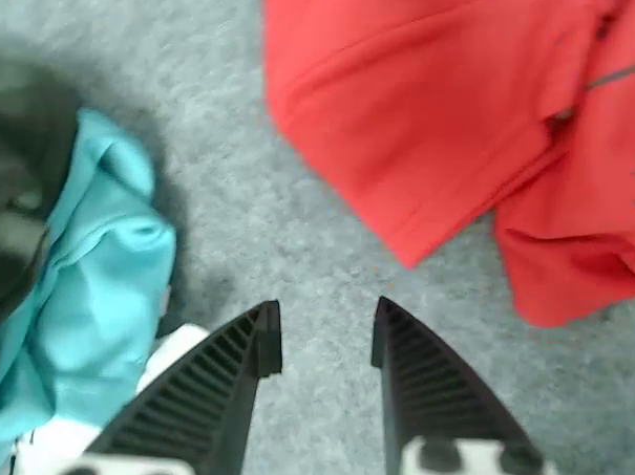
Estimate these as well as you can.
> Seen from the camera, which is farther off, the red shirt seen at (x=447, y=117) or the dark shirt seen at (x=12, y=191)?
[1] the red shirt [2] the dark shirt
[1]
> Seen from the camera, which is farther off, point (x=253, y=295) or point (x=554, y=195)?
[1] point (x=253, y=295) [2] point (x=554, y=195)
[1]
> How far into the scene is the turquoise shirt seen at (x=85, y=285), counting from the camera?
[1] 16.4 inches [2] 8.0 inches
[2]
